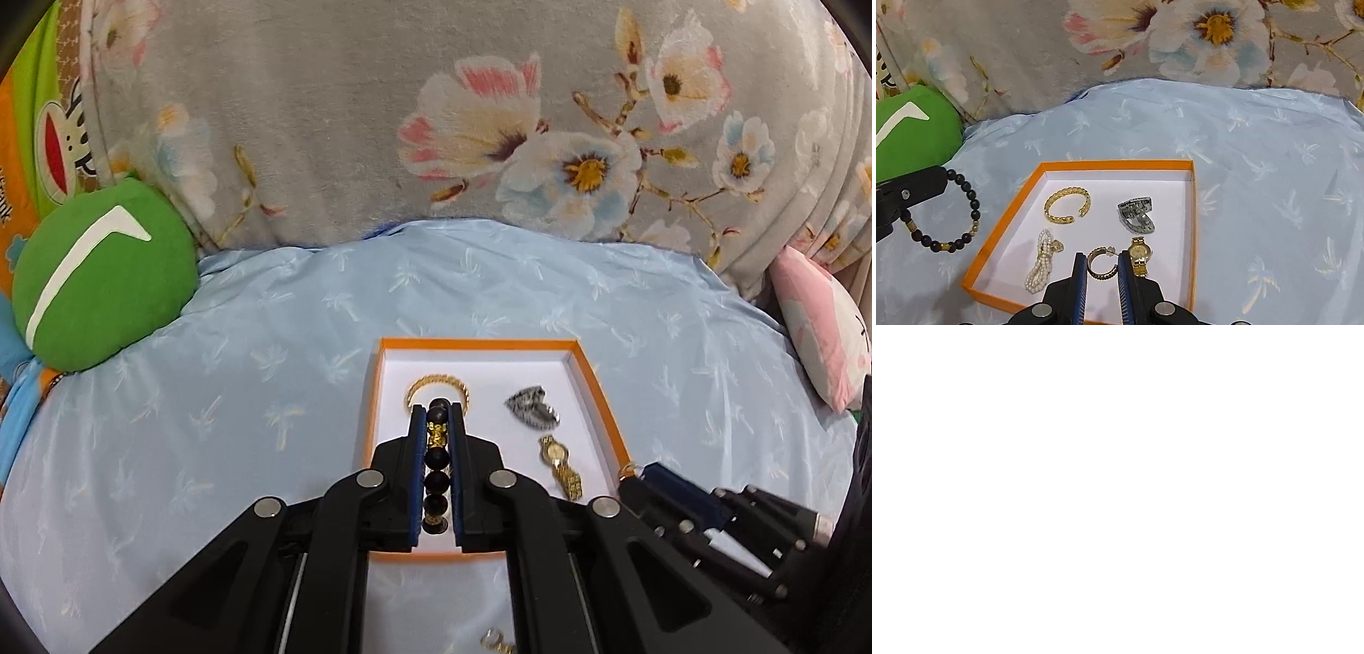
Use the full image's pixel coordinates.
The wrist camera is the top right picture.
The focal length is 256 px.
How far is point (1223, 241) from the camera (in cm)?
23.0
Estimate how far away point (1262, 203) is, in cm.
24.9
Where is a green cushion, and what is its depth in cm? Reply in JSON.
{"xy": [903, 134], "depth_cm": 45.7}
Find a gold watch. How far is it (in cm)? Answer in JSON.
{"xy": [1139, 254], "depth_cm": 23.4}
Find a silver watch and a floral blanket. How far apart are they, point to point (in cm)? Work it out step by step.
Silver watch: at (1137, 216), depth ~ 26.9 cm
Floral blanket: at (1141, 5), depth ~ 31.8 cm
Gap across the image ~ 33.0 cm
Depth gap = 31.8 - 26.9 = 4.9 cm
Distance = sqrt(gap across the image**2 + depth gap**2) = sqrt(33.0**2 + 4.9**2) = 33.4 cm
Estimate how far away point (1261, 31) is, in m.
0.292
